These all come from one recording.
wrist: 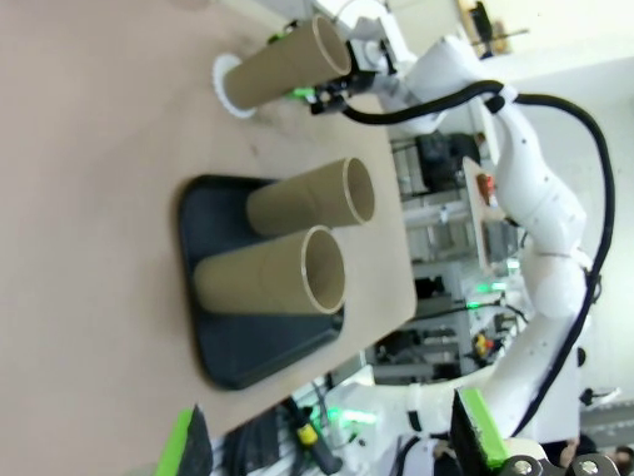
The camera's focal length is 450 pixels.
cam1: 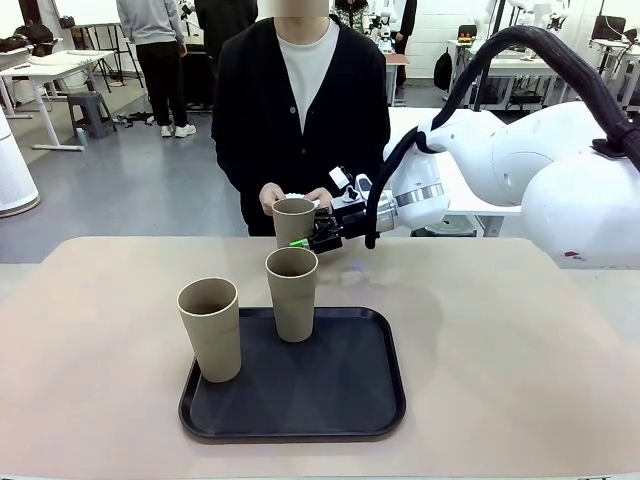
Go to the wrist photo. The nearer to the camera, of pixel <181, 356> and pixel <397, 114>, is pixel <181, 356>.
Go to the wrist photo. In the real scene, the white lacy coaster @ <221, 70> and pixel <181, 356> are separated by 39.1 cm, point to point.
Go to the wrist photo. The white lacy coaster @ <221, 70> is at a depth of 60.8 cm.
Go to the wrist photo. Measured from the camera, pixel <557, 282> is 65.9 cm away.
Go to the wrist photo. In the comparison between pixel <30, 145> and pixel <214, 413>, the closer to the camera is pixel <30, 145>.
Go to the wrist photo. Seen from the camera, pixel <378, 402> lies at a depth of 97.4 cm.
